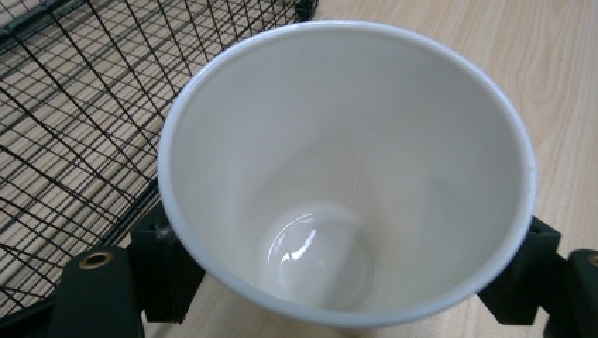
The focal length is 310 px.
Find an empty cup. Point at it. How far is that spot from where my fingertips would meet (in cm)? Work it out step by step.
Where the fingertips would meet: pixel (325, 189), depth ≈ 11.4 cm
Empty cup: pixel (346, 176), depth ≈ 10.7 cm
Forward = object depth - fingertip depth = 10.7 - 11.4 = -0.7 cm
Right of the fingertips ≈ 0.7 cm
Down from the fingertips ≈ -0.5 cm
Total distance = √(forward² + right² + down²) = √((-0.7)² + 0.7² + (-0.5)²) = 1.1 cm
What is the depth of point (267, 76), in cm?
7.2
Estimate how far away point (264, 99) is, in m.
0.076
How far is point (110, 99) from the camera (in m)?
0.214
